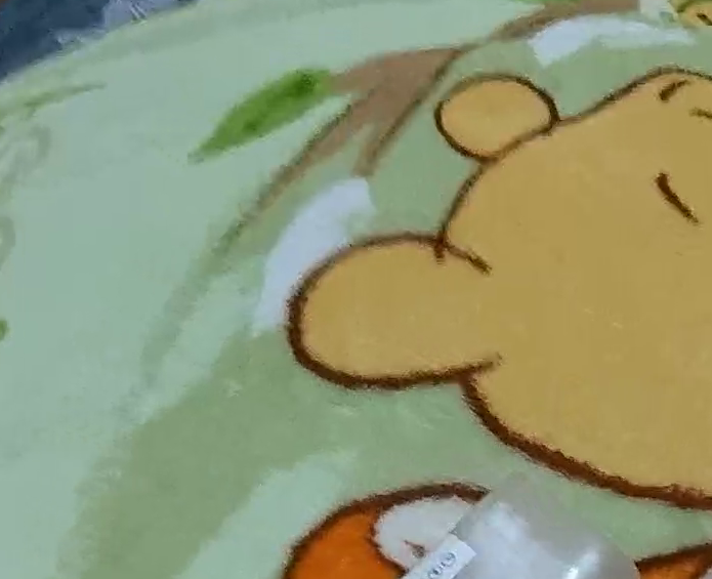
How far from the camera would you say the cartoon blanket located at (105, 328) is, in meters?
Roughly 0.282 m from the viewpoint.
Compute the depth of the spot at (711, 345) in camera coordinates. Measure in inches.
Estimated at 7.8 in.
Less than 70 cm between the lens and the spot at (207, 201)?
Yes.
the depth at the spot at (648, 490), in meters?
Its depth is about 0.170 m.
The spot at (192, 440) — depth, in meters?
Maybe 0.226 m.
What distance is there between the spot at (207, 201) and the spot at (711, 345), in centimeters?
Approximately 25.0 cm.
